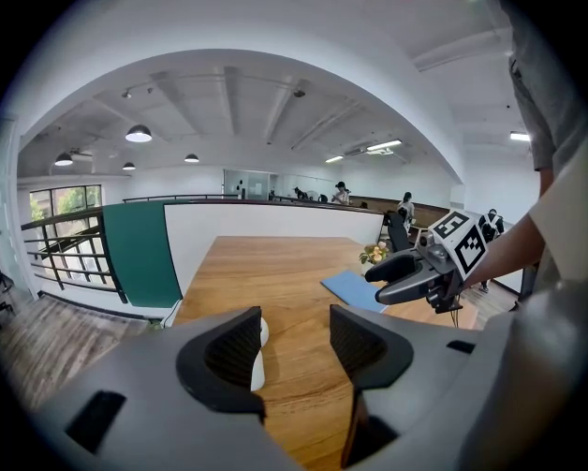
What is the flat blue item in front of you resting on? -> The wooden table.
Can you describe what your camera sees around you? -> I see a wooden table in a bright, white-walled room with exposed ceiling beams and hanging lamps, with my two gripper jaws in the foreground. On the table there are a flat blue item, a small plant and a white object partly hidden by a jaw. A person's arm with a gripper device bearing a black-and-white marker reaches in from the right, and other people are in the background.
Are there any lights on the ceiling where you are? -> Yes, there are lights on the ceiling.
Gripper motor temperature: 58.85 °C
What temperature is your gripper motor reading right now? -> 58.85 °C
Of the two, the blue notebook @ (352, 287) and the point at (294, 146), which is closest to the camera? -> the blue notebook @ (352, 287)
